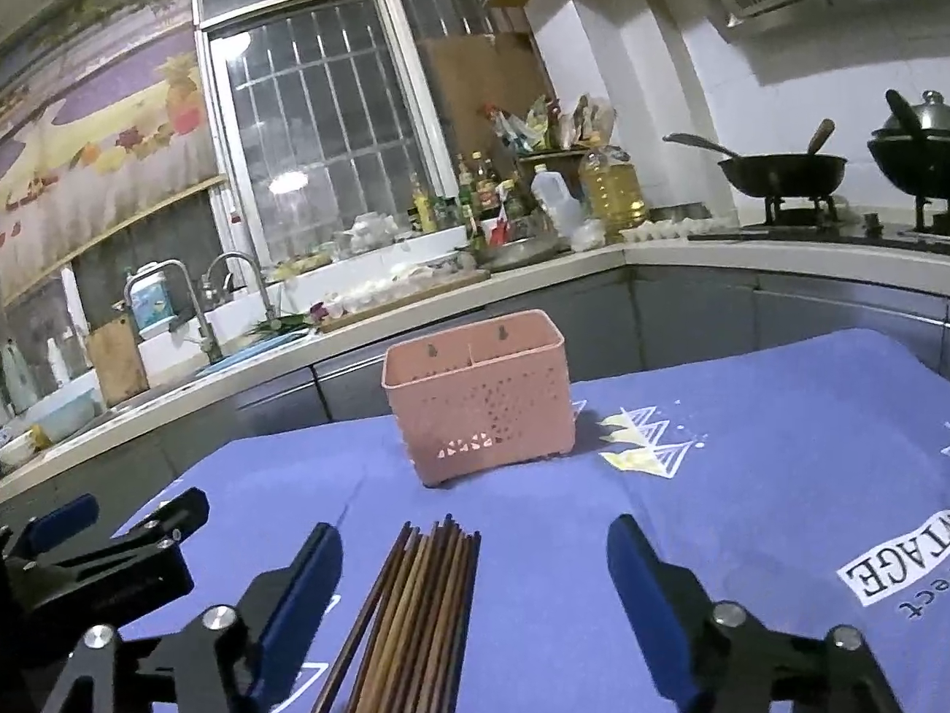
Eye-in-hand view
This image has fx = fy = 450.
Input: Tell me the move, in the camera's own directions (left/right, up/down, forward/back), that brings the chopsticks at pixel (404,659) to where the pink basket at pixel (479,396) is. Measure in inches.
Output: Right by 1.8 inches, up by 6.4 inches, forward by 5.9 inches
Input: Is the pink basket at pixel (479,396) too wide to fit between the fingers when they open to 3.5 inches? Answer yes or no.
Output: Yes
